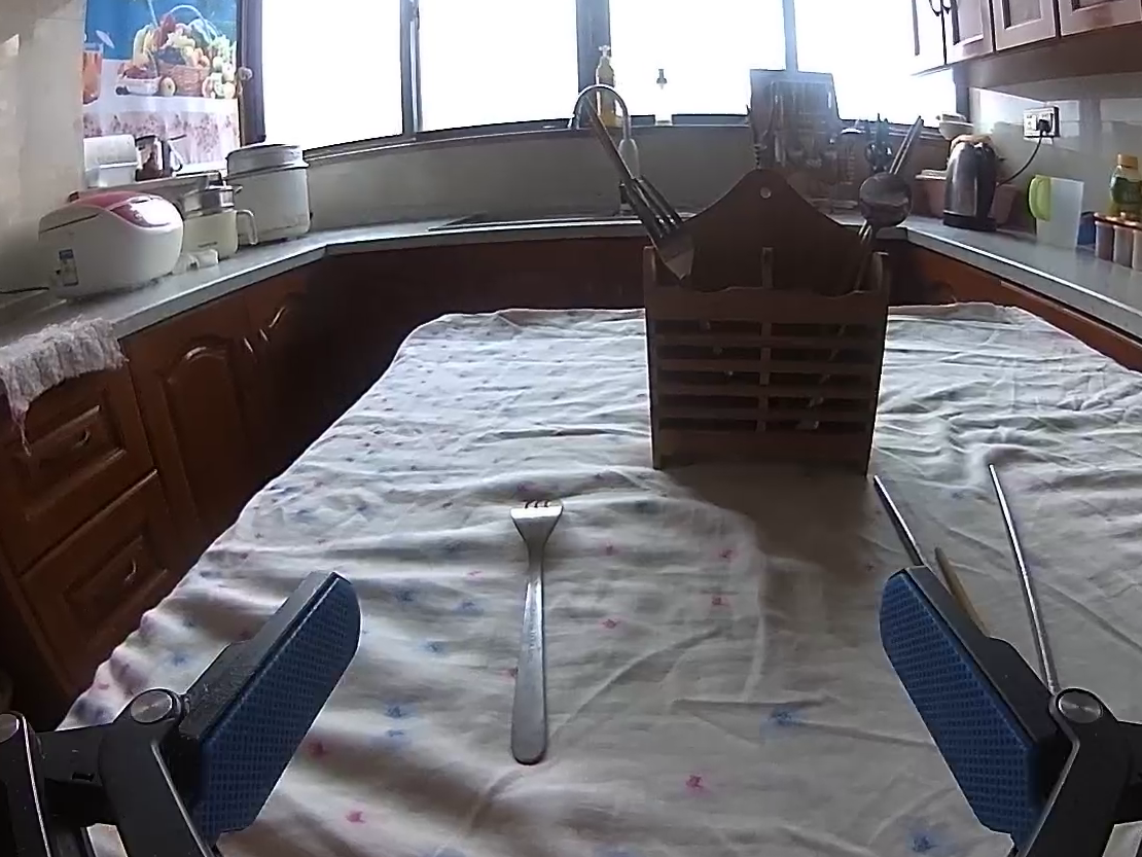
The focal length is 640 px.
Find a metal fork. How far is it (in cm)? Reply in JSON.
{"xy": [532, 522], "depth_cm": 32.6}
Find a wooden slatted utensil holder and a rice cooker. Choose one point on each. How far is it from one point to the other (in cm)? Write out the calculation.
Wooden slatted utensil holder: at (766, 368), depth ≈ 37.1 cm
Rice cooker: at (104, 238), depth ≈ 94.8 cm
Offset in the image plane ≈ 115.3 cm
Depth offset = 94.8 - 37.1 = 57.7 cm
Total distance = √(offset in the image plane² + depth offset²) = √(115.3² + 57.7²) = 128.9 cm
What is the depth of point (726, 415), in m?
0.39
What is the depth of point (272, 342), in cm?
124.4
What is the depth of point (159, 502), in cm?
87.3
